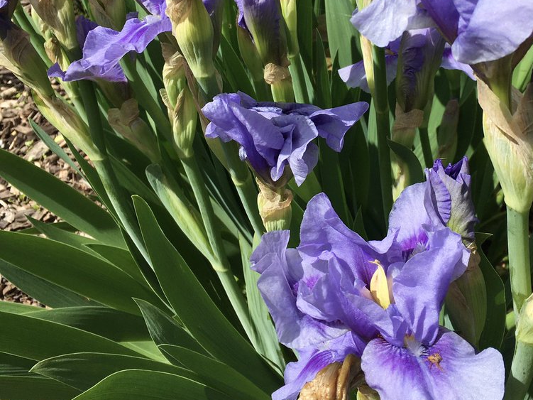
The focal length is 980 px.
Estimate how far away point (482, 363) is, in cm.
31.0
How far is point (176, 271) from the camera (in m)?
0.450
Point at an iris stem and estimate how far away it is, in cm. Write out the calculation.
Pixel: (218, 248)
Edges: (187, 158), (254, 343)
Size in pixels = sqrt((254 - 187)^2 + (343 - 158)^2) = 197 px
Actual size: about 9.7 cm
Depth = focal length * actual size / size in pixels = 980 * 9.7 / 197 = 48.3 cm
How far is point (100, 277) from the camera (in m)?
0.542
